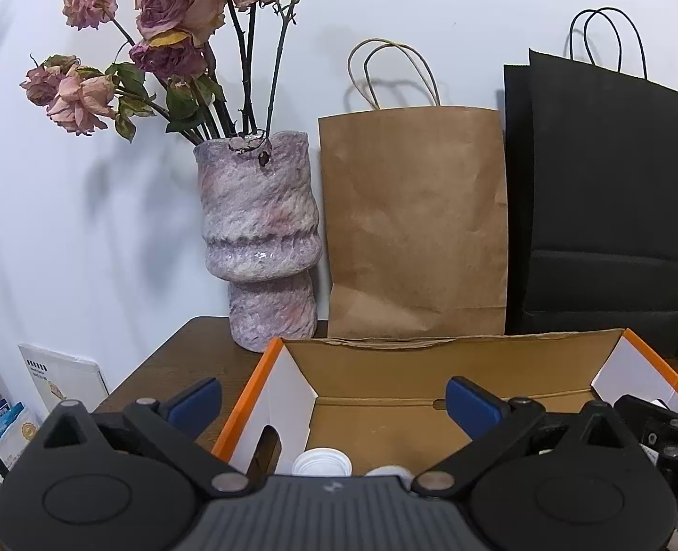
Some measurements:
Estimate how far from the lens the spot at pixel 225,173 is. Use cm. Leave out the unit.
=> 31.9
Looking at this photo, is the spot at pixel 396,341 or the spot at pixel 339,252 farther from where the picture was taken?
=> spot at pixel 339,252
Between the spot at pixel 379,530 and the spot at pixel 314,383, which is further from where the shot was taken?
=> spot at pixel 314,383
